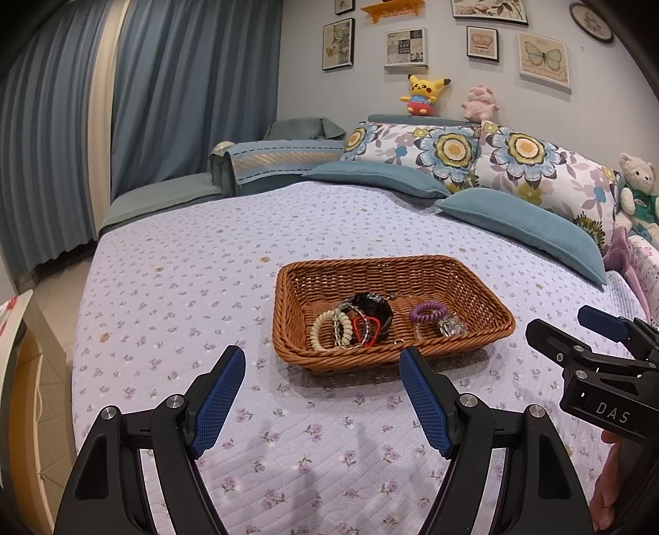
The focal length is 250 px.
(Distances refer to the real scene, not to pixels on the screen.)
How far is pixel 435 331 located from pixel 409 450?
0.536ft

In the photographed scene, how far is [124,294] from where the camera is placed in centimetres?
36.0

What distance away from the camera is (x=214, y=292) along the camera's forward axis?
39.1 cm

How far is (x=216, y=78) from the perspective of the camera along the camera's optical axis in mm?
1527

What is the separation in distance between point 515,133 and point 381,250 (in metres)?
0.84

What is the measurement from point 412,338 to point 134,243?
707mm

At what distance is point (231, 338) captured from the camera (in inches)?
11.90

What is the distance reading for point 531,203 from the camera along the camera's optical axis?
25.80 inches

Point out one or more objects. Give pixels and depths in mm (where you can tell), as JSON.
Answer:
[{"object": "red bracelet", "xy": [368, 327]}, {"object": "pale bedside table", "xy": [16, 313]}, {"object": "teddy bear", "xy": [636, 189]}, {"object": "cream bead bracelet", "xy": [319, 331]}, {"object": "purple coil hair tie", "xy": [427, 311]}, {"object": "brown wicker basket", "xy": [487, 296], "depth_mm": 301}]

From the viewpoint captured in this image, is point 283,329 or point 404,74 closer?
point 283,329

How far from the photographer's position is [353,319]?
0.961 ft

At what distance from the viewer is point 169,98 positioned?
138.5 cm

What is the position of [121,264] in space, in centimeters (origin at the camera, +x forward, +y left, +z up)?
(45.9, 47.8, 4.1)

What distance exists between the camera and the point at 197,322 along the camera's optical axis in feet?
1.06

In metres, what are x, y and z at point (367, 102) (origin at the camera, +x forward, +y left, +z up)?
(1.359, -0.281, 1.181)

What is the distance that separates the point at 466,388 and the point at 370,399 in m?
0.12

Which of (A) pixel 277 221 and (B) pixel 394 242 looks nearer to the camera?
(B) pixel 394 242

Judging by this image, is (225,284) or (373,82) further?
(373,82)
